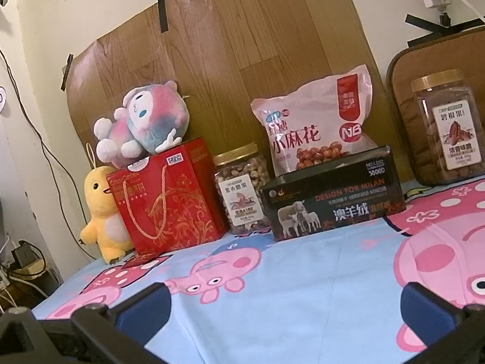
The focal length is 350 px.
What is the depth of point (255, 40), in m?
0.662
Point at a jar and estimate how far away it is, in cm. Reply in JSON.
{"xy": [447, 104], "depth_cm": 47.0}
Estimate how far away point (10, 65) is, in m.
0.738
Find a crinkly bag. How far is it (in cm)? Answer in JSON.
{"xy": [313, 125], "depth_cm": 62.7}
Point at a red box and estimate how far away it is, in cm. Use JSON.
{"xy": [166, 198], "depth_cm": 65.4}
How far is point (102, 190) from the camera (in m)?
0.697
